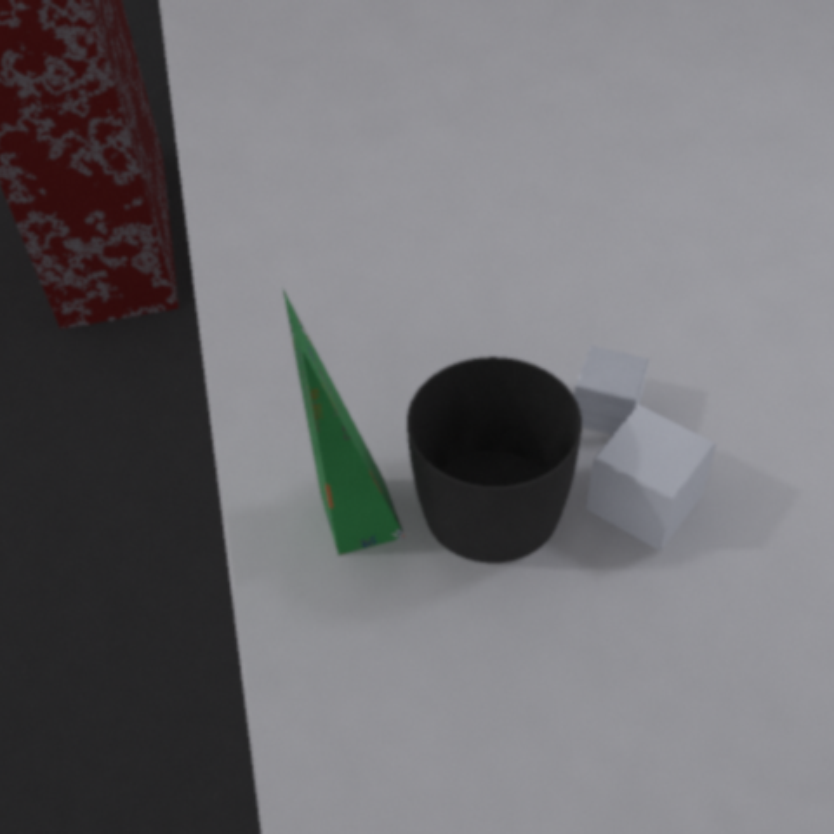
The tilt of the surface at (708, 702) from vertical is 90°.
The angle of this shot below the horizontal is 49°.
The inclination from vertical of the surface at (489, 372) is 1°.
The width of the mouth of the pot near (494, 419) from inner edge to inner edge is 10 centimeters.
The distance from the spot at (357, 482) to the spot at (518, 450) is 14 centimeters.
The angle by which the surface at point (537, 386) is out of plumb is 1°.
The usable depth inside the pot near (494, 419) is 8 centimeters.
